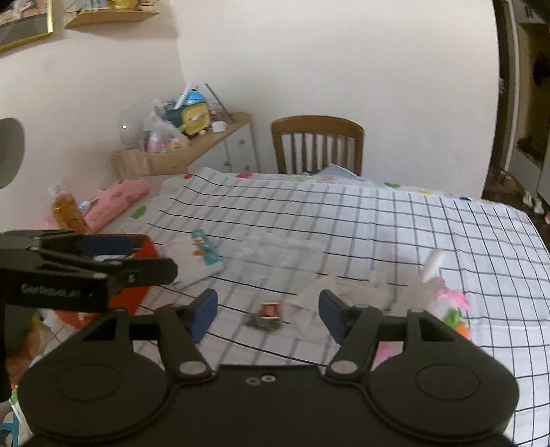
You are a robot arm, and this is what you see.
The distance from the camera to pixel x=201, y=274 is 0.385 m.
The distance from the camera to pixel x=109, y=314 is 0.079 m.
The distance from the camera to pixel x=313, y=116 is 1.049 m.
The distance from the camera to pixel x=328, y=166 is 1.129 m.
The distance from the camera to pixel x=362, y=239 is 0.420 m.
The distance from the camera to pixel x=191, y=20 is 0.931 m.
